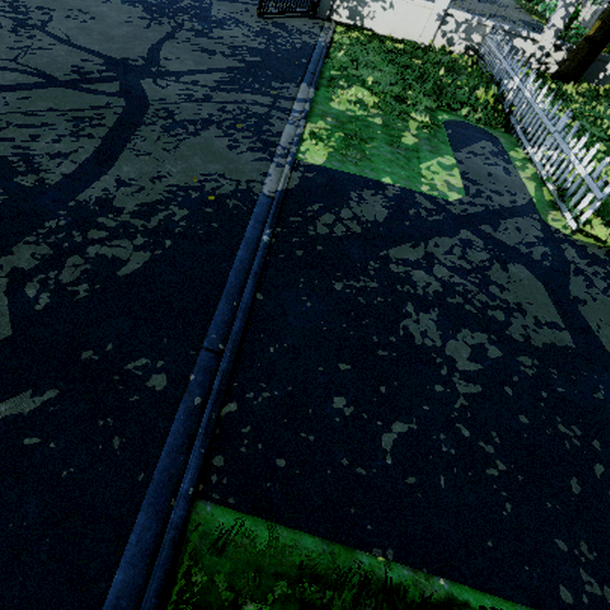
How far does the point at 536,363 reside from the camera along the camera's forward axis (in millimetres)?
5603

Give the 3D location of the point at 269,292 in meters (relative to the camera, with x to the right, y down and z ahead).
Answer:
(-0.40, -0.16, 5.21)

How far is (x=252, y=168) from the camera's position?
22.6 ft

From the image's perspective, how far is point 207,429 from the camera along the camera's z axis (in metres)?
3.90

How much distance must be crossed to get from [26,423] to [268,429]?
1.85 metres

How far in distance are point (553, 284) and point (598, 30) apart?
10.6 metres

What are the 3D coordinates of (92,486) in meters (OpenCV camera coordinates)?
(-1.48, 1.24, 3.37)

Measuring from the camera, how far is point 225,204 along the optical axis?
606 cm

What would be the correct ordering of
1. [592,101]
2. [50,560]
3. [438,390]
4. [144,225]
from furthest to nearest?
[592,101] > [144,225] > [438,390] > [50,560]

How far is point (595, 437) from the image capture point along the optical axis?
5129 millimetres

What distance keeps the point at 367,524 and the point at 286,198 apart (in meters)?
4.15

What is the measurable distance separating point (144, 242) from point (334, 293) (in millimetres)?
2177

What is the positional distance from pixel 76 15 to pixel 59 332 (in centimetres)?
858

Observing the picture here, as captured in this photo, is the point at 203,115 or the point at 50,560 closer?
the point at 50,560

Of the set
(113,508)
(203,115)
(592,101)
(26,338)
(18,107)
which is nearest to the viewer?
(113,508)

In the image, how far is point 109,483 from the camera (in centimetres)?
343

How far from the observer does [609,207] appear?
8524 millimetres

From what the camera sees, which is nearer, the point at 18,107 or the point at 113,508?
the point at 113,508

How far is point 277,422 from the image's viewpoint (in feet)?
13.7

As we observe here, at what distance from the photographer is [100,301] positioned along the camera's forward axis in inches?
173

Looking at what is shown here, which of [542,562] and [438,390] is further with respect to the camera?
[438,390]

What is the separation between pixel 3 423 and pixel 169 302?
1767mm

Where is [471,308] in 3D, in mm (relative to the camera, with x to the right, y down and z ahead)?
(1867, -8, 5930)
